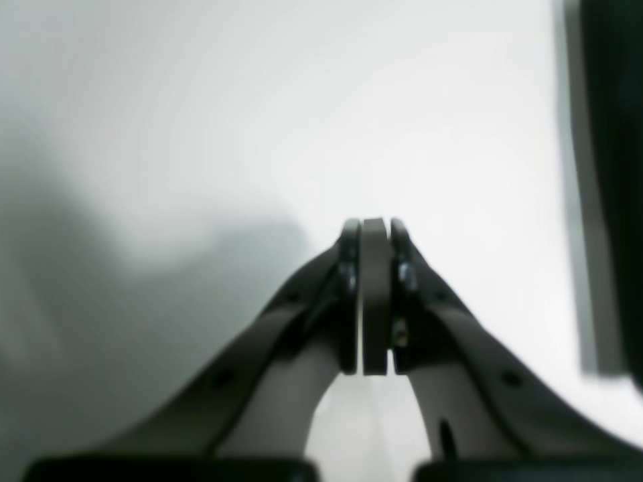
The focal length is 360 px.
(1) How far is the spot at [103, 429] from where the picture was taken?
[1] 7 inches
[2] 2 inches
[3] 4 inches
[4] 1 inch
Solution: [1]
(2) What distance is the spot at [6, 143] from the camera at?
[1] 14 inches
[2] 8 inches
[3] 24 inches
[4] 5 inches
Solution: [2]
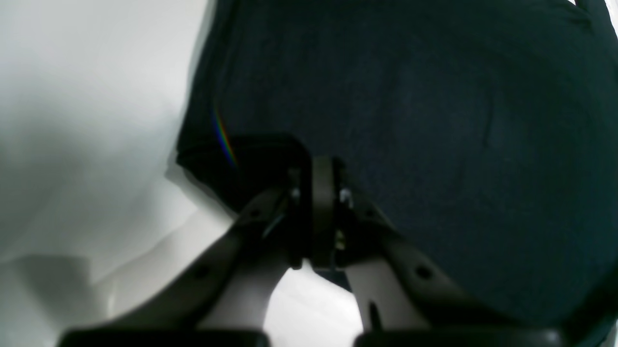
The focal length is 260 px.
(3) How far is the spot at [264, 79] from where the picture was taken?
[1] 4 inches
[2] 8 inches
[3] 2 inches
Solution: [2]
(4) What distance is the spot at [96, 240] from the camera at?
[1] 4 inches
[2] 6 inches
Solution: [2]
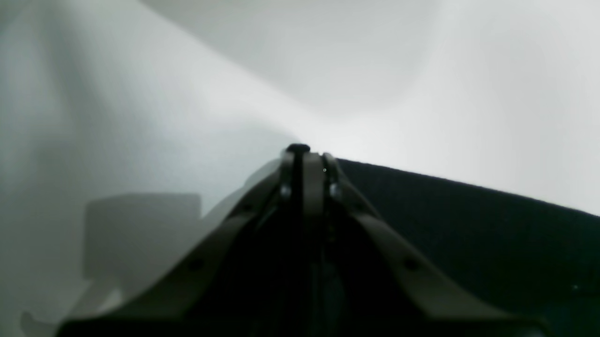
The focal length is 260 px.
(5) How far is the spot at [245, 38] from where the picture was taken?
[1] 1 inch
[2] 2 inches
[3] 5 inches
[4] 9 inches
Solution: [3]
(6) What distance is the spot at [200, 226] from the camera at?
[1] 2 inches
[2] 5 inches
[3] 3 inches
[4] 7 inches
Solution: [2]
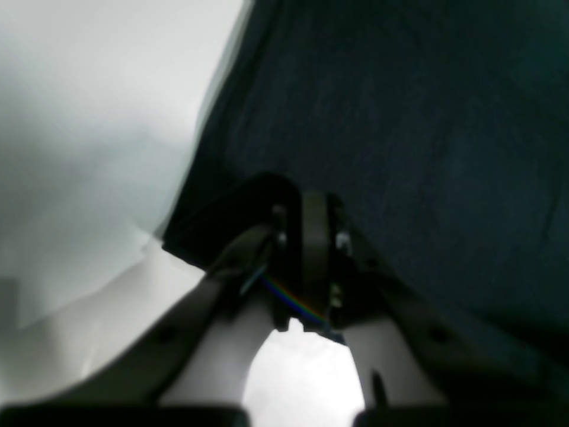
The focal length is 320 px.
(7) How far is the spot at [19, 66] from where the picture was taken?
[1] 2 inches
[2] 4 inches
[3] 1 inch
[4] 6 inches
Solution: [4]
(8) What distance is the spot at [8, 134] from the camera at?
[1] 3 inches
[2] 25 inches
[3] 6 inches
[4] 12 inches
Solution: [3]
